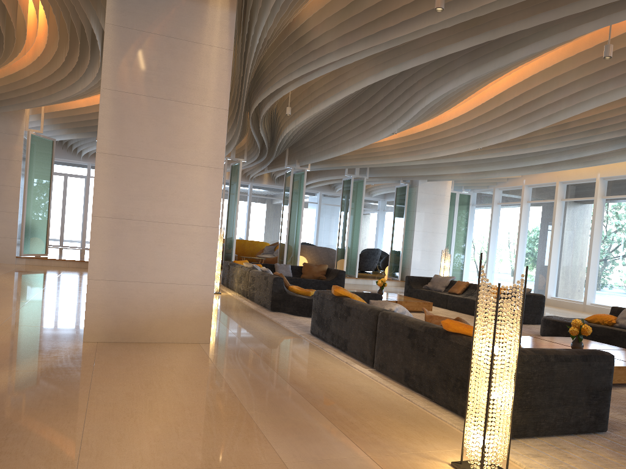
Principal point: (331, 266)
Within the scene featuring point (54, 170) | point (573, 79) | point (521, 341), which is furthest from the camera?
point (54, 170)

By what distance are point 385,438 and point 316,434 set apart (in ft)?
1.40

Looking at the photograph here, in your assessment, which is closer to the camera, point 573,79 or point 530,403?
point 530,403

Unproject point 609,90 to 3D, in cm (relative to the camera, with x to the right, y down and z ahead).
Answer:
(377, -239, 735)

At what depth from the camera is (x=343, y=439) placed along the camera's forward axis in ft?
10.8

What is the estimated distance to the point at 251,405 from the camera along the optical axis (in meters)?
3.79

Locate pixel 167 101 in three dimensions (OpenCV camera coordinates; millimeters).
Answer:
(-1672, -1675, 5509)

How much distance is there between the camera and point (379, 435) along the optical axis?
3418mm

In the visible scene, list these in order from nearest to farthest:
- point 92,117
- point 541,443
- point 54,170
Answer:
point 541,443 → point 92,117 → point 54,170

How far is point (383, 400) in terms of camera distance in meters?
4.20

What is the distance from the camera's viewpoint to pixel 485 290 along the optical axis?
117 inches

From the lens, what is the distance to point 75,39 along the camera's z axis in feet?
28.6

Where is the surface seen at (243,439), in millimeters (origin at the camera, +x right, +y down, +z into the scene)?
(-515, 1009, 3146)

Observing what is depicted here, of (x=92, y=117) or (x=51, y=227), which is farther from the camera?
(x=51, y=227)

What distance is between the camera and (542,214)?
1603cm

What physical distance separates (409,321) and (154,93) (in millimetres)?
3407

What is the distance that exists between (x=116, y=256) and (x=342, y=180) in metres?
15.0

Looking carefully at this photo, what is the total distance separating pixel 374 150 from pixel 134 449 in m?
12.5

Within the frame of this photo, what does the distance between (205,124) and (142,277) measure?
67.7 inches

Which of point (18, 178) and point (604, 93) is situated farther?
point (18, 178)

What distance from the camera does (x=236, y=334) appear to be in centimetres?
649

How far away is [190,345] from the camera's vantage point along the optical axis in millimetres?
5627

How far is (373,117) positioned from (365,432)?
870 centimetres
